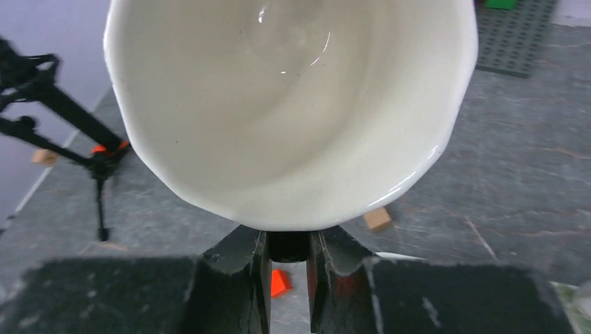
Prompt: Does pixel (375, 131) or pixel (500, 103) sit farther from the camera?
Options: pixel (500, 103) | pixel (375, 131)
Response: pixel (500, 103)

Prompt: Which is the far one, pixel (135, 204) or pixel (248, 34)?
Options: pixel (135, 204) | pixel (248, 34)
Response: pixel (135, 204)

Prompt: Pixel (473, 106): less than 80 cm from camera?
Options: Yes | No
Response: Yes

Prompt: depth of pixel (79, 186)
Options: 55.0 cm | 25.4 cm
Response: 55.0 cm

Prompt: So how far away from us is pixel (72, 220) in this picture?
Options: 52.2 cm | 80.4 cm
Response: 52.2 cm

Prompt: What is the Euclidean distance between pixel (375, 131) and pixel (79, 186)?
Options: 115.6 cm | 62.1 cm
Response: 62.1 cm

